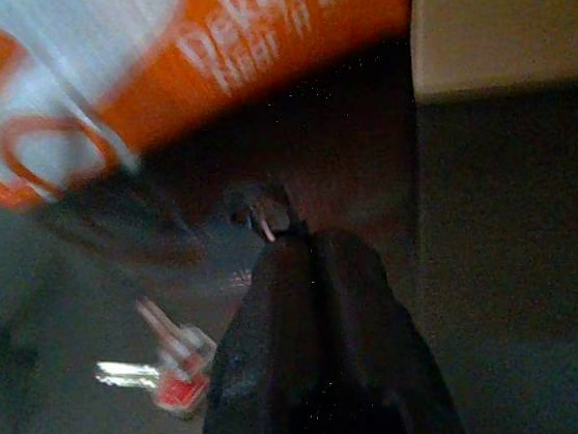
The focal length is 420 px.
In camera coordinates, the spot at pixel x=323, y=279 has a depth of 78 mm.
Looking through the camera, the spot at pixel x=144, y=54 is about 184 mm away.
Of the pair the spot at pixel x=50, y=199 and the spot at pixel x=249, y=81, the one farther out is the spot at pixel x=50, y=199.
